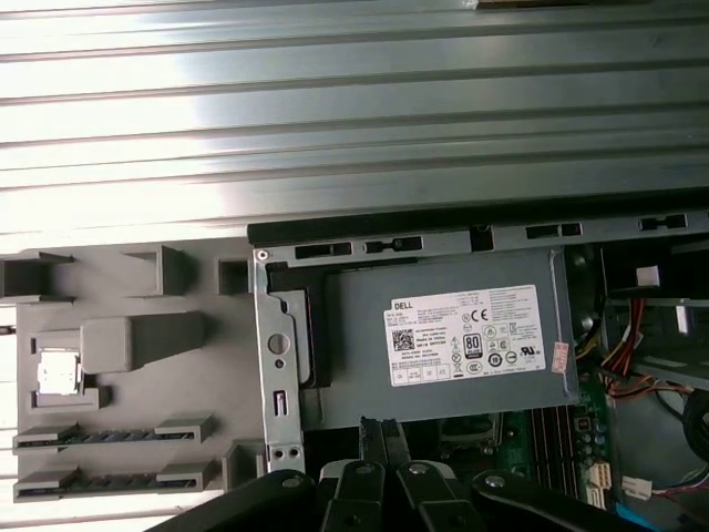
Which one is deeper in the image, the cpu or the tray? Reply in plain English.
The cpu lies farther out.

What's the minimum gripper opening that fits around the box? Roughly is fine. Reply in plain English.
My estimate is 3 inches.

Please compute the straight-line distance between the box at (443,343) and the cpu at (57,371). Roughly is fine. Reply in plain English.
My estimate is 12 inches.

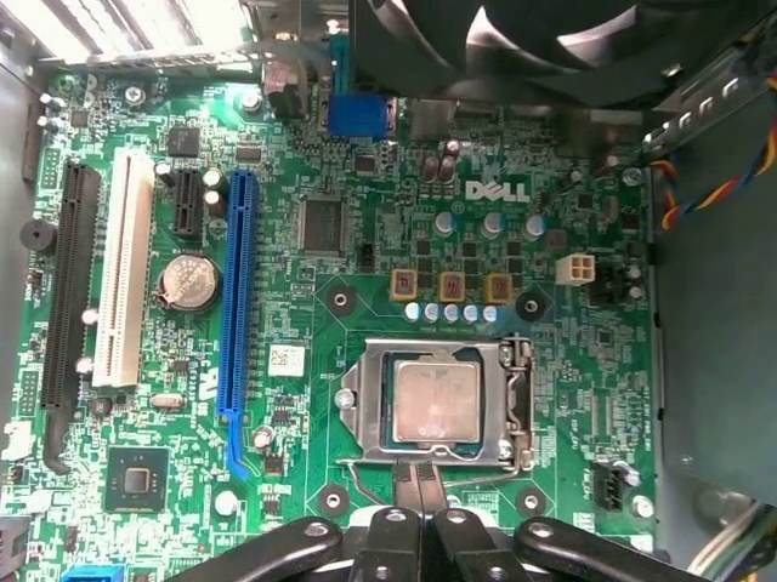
Please compute the straight-line distance between the motherboard at (293,158) and the cpu at (435,401). Roughly is fine. Reply in plain English.
My estimate is 4 inches.

